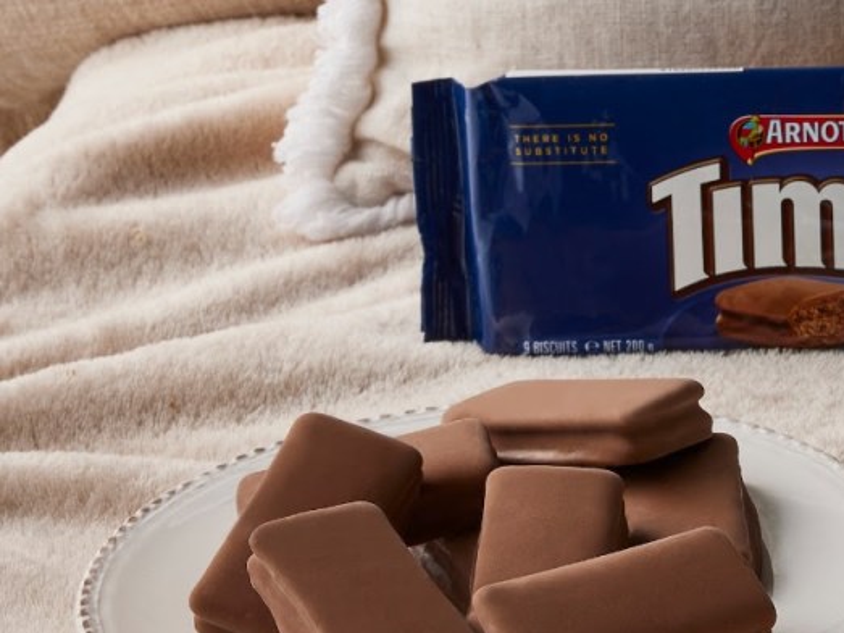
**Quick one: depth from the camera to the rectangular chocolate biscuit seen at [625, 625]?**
584 mm.

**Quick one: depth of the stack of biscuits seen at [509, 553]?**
622 mm.

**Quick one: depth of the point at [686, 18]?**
833 mm.

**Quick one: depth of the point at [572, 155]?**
784 mm.

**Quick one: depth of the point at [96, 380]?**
758 mm.

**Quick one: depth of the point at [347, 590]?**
595 mm.

